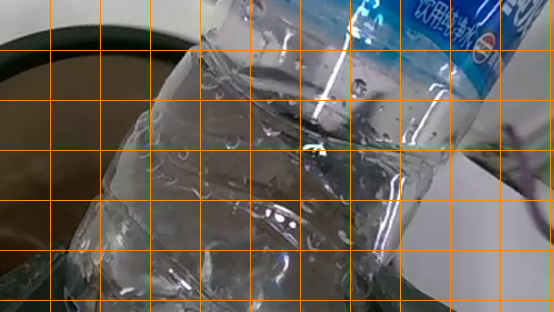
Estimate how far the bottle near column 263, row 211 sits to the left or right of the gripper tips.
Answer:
11 millimetres right
